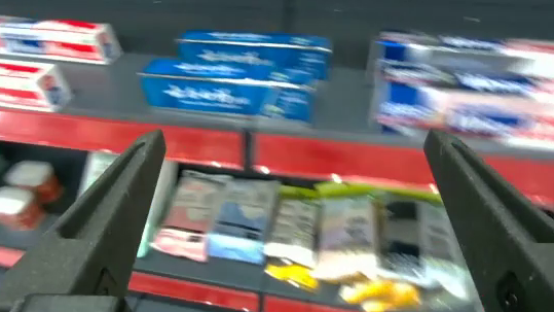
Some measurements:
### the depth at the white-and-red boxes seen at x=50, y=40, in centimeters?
The depth is 45.5 centimeters.

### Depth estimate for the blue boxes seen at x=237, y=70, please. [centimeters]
About 35.0 centimeters from the camera.

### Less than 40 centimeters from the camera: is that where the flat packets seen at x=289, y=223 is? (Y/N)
N.

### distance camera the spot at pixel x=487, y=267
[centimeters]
Somewhere near 9.6 centimeters.

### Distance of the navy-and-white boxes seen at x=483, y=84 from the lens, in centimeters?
The navy-and-white boxes seen at x=483, y=84 sits about 31.2 centimeters away.

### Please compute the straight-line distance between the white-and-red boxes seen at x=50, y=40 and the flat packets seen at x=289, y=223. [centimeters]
~51.1 centimeters

